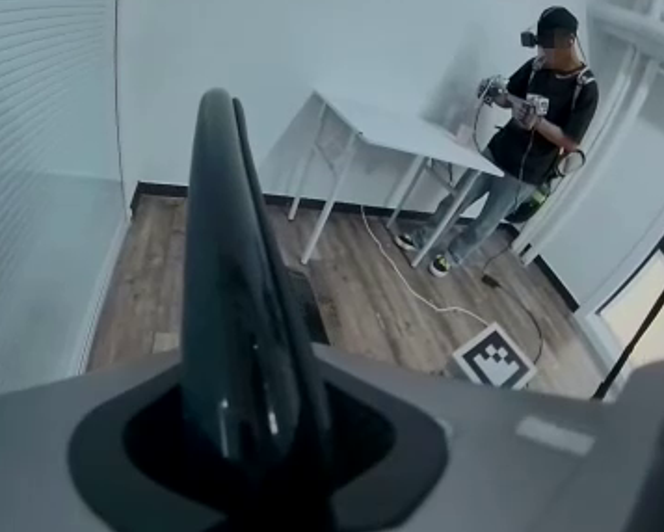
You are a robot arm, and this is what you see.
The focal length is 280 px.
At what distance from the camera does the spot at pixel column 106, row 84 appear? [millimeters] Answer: Roughly 569mm.
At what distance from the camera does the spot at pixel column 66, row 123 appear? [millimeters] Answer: Roughly 401mm.
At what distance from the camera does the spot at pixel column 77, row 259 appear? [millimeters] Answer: Roughly 611mm.
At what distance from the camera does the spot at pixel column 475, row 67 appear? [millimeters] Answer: Roughly 1301mm.
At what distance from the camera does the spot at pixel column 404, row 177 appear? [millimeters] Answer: Roughly 1742mm.
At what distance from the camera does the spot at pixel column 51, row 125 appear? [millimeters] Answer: Roughly 344mm.
